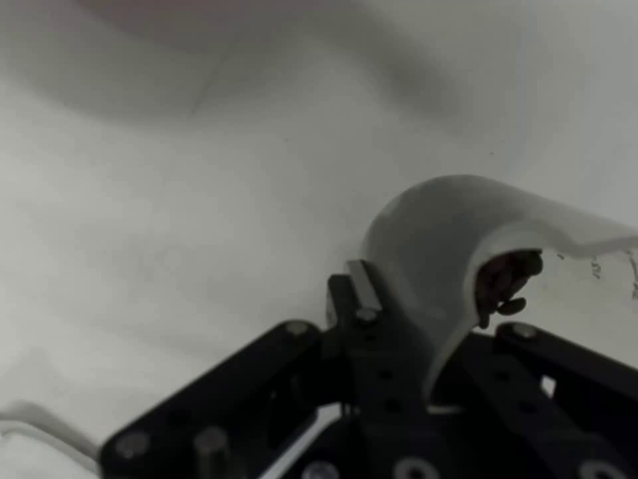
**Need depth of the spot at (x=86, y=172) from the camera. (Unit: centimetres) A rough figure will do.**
20 cm

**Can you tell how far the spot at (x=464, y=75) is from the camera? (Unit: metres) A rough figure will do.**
0.21 m

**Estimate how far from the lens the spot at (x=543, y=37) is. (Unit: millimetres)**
215 mm

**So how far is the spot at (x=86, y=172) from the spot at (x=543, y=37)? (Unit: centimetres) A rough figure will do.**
20 cm

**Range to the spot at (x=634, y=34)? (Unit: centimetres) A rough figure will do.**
22 cm

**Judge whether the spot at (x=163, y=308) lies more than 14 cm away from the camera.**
yes

